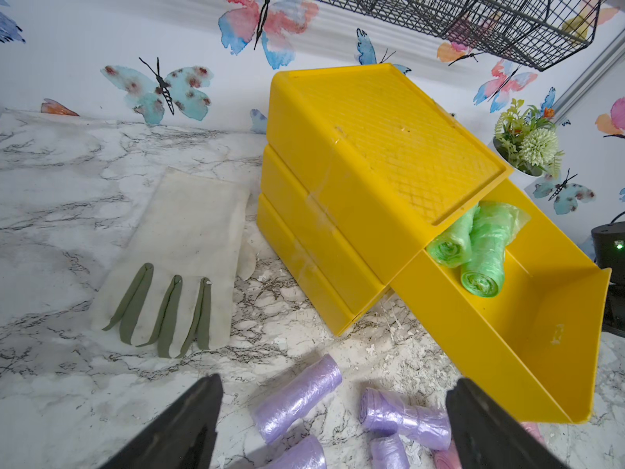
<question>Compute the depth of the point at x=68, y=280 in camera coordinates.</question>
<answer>12.8 in</answer>
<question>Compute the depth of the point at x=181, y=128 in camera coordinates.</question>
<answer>19.9 in</answer>
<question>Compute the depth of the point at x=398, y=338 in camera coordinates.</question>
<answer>14.8 in</answer>
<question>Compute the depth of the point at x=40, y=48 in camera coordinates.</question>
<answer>15.0 in</answer>
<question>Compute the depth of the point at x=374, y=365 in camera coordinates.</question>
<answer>13.6 in</answer>
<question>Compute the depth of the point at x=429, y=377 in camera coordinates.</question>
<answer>13.9 in</answer>
